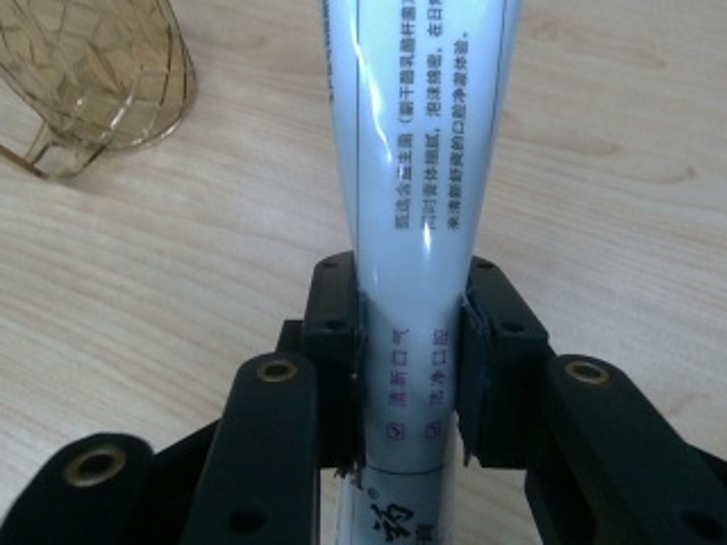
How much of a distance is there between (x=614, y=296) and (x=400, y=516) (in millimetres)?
141

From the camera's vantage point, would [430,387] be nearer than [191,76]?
Yes

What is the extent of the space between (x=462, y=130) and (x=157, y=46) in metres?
0.17

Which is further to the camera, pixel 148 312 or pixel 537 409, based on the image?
pixel 148 312

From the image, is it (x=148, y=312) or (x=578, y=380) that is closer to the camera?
(x=578, y=380)

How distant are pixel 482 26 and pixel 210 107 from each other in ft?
0.63

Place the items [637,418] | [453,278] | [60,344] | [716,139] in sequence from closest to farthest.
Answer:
[637,418]
[453,278]
[60,344]
[716,139]

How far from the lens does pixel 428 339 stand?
0.09 meters

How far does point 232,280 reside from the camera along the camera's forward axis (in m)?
0.20

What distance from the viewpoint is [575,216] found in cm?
20.8

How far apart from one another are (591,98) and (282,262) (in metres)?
0.16

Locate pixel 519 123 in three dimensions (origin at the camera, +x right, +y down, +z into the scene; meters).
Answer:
(0.071, -0.068, 0.227)

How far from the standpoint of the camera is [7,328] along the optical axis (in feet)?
0.63

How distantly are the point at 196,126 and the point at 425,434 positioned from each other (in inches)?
7.52

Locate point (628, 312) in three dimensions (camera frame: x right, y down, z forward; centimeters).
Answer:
(10.2, 1.5, 19.2)

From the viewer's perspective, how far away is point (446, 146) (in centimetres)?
7.5

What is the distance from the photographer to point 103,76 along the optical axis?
0.18 meters

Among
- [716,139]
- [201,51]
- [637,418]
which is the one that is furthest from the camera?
[201,51]

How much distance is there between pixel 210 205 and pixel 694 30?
9.89 inches

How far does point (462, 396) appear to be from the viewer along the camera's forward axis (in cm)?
8.9

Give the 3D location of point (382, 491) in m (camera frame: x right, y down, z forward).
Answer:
(0.004, 0.041, 0.092)

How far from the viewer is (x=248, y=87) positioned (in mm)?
236

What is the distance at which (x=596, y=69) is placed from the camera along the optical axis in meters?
0.24
